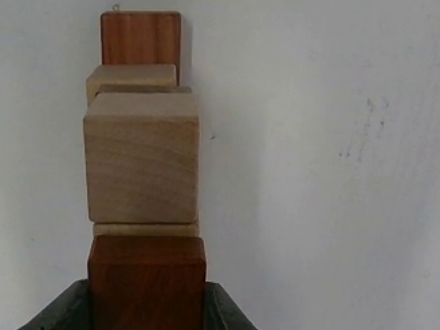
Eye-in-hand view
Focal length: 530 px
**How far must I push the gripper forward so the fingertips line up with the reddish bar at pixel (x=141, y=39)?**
The reddish bar at pixel (x=141, y=39): 9.8 cm.

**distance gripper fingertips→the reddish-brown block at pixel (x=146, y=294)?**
1.2 cm, roughly.

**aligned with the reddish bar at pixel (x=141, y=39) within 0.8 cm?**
No

